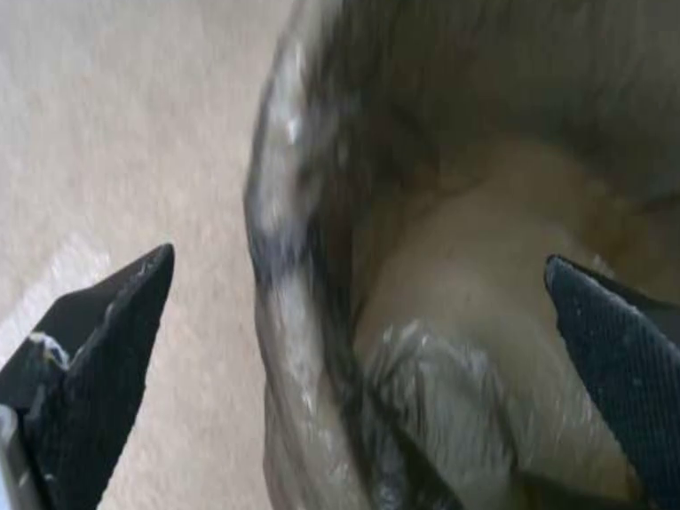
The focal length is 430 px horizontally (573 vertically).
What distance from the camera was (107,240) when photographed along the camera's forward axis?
389 mm

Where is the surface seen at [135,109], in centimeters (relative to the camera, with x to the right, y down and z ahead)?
(-21.8, -11.6, 45.0)

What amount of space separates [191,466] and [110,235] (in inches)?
7.21

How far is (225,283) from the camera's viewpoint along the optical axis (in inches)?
14.76

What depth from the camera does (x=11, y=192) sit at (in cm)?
40.6

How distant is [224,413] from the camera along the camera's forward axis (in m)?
0.335

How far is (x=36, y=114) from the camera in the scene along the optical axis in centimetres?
44.2

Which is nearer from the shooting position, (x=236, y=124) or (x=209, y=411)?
(x=209, y=411)

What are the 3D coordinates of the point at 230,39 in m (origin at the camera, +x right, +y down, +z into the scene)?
(-0.124, -0.182, 0.486)

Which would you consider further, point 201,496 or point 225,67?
point 225,67

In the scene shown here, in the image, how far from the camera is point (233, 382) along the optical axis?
1.129 feet

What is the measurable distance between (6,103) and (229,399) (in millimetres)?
361

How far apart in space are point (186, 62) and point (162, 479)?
329mm

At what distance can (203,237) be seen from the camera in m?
0.393

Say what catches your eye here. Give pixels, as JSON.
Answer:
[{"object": "dark bag liner", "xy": [343, 239]}]

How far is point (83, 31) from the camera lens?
48.6cm

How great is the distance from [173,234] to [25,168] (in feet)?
0.568

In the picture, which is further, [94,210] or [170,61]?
[170,61]
